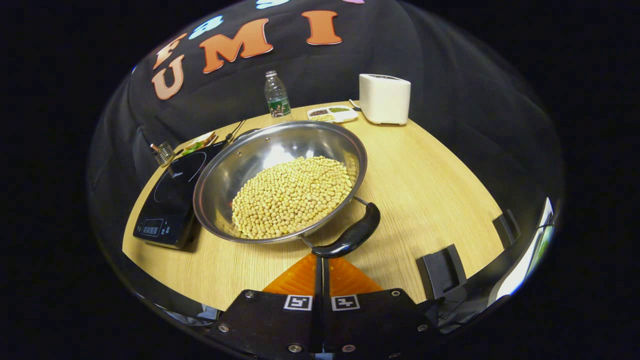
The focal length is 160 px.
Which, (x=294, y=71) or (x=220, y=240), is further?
(x=294, y=71)

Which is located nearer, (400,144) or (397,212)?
(397,212)

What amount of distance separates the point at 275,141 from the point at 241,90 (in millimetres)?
579

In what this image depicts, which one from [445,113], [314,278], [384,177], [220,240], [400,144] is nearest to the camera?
[314,278]

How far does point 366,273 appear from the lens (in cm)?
14.7

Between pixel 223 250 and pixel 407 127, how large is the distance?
21.06 inches

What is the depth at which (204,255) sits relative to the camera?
17.3 centimetres

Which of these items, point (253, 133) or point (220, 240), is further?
point (253, 133)

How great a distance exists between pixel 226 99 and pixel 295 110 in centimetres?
38.7

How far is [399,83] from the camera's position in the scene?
0.954 feet

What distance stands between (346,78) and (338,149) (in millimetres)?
608

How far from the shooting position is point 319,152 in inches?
11.33

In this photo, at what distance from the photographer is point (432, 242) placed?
6.14 inches

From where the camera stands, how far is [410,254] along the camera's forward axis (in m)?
0.152

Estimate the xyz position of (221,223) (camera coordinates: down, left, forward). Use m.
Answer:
(0.059, 0.133, 0.179)

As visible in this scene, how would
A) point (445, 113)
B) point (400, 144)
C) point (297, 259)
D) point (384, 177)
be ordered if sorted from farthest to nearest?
point (445, 113)
point (400, 144)
point (384, 177)
point (297, 259)

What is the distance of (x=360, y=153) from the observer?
19.5 cm

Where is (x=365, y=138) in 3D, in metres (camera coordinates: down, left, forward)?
(-0.127, -0.108, 0.364)

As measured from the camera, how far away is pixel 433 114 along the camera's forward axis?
24.12 inches

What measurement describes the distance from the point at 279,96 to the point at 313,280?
17.83 inches

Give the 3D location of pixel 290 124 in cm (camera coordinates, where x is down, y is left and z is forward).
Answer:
(-13.1, 5.8, 28.7)

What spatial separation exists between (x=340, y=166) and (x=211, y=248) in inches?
10.10

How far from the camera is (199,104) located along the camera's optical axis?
1.822 feet
